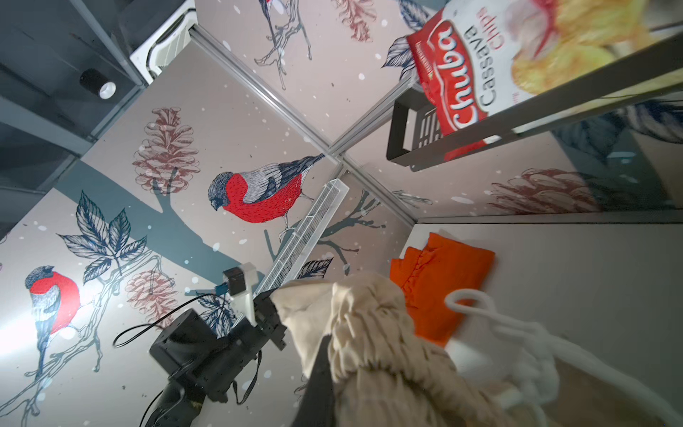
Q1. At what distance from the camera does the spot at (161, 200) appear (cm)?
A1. 68.5

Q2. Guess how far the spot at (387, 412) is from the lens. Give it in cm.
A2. 6.1

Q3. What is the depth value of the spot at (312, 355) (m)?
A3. 0.186

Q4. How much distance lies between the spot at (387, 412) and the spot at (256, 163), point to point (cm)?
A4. 80.1

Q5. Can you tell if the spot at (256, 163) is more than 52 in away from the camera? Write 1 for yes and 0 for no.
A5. 0

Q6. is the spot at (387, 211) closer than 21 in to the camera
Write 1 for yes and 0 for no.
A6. 0

